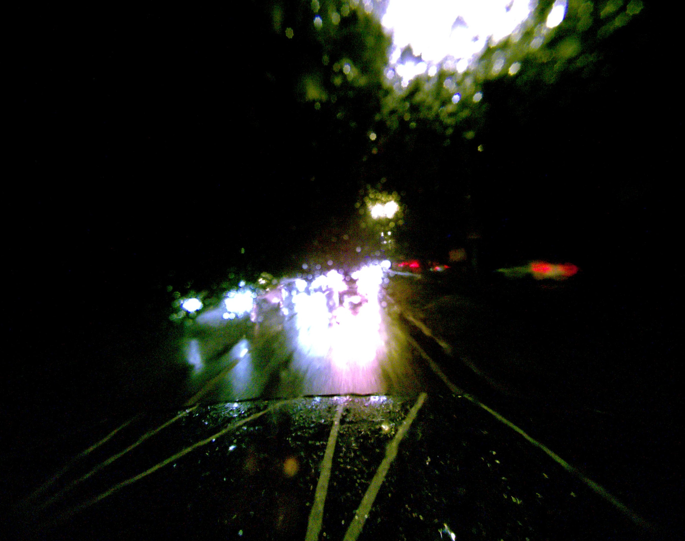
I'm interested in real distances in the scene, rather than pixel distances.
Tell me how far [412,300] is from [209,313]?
7709 mm

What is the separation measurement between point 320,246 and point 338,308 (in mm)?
59758

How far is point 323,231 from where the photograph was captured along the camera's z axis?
214 ft

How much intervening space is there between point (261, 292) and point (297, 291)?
39.3 feet

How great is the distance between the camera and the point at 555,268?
13.3 metres

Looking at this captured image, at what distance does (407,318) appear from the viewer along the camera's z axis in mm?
7478

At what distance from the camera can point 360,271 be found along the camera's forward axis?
42.4 ft

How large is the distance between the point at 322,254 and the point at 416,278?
53.8m

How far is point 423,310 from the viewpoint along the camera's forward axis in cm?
809

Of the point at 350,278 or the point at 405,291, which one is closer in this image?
the point at 350,278

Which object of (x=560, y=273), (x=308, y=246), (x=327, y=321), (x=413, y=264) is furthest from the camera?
(x=413, y=264)

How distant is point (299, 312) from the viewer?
32.3 ft

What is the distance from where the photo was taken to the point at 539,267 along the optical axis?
14353 mm

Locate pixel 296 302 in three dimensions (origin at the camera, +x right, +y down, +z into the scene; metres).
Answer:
(-2.56, 1.60, 13.04)

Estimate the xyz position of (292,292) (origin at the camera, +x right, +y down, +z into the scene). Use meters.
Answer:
(-4.29, 1.57, 19.93)

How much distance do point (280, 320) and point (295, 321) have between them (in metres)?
0.67

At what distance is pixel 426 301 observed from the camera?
9853mm

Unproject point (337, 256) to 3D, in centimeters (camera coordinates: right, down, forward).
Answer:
(-216, -522, 7766)

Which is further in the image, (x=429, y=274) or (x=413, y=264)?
(x=413, y=264)

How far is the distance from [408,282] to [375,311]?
8.20m

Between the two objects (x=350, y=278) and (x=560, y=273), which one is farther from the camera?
(x=560, y=273)

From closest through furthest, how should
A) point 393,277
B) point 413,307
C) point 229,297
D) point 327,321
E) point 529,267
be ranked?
point 229,297 → point 327,321 → point 413,307 → point 529,267 → point 393,277

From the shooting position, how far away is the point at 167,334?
718 cm
